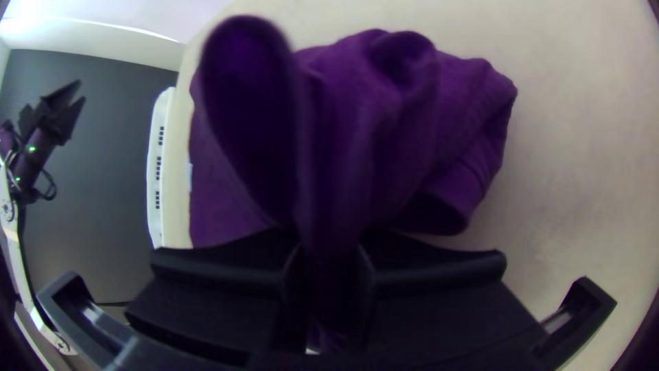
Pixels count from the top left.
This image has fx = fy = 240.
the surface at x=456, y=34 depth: 11.7 cm
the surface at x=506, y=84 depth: 7.6 cm
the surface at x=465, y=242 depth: 10.9 cm
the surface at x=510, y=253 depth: 9.1 cm
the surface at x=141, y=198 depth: 111.4 cm
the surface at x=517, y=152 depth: 9.5 cm
